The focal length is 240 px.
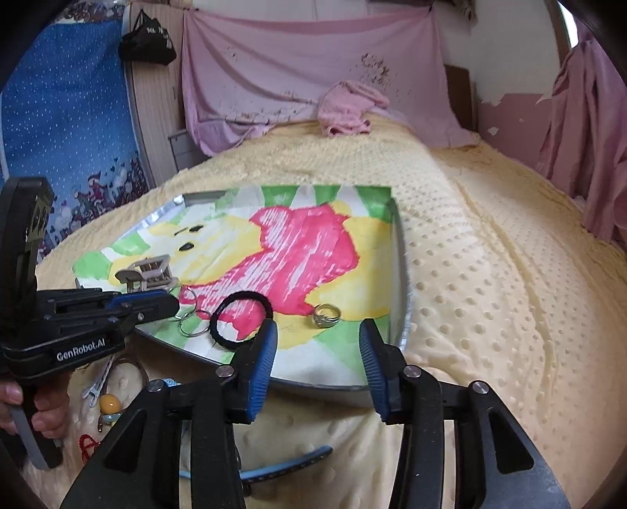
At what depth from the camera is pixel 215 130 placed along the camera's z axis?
1094 mm

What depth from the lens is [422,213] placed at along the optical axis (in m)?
0.305

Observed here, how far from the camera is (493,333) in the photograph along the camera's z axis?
148 mm

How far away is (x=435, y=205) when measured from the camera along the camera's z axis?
1.084ft

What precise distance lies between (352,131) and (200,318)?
2.927 feet

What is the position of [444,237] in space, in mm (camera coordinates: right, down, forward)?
(152, -31, 252)

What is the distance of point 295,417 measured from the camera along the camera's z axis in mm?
119

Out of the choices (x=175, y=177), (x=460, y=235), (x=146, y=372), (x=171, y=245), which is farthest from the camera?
(x=175, y=177)

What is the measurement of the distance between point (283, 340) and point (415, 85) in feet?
5.193

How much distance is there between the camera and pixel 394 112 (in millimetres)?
974

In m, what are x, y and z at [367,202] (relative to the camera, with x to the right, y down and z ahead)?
(0.066, -0.078, 0.291)

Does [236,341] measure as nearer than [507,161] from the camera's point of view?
Yes

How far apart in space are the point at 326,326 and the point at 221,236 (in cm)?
19.3

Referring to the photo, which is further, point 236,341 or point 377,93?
point 377,93

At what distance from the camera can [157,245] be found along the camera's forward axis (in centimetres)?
28.8

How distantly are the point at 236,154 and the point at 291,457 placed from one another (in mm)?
857

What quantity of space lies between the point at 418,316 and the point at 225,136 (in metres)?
1.300

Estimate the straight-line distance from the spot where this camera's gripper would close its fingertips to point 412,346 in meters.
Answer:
0.072

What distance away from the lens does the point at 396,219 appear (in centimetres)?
24.7

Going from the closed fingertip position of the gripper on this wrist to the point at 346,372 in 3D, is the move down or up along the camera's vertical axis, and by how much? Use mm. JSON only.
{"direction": "down", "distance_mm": 31}

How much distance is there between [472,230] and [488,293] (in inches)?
5.80

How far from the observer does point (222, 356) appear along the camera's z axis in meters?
0.153

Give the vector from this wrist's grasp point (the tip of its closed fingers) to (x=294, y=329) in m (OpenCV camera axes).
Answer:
(-0.016, 0.011, 0.042)

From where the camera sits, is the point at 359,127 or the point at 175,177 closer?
the point at 175,177

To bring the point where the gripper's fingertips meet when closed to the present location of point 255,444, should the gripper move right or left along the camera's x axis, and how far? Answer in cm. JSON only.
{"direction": "left", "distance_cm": 3.4}

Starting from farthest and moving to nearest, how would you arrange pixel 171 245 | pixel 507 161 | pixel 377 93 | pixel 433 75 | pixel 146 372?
pixel 433 75 → pixel 377 93 → pixel 507 161 → pixel 171 245 → pixel 146 372

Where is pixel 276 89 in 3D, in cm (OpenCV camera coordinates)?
(-22.1, -98.9, 109.1)
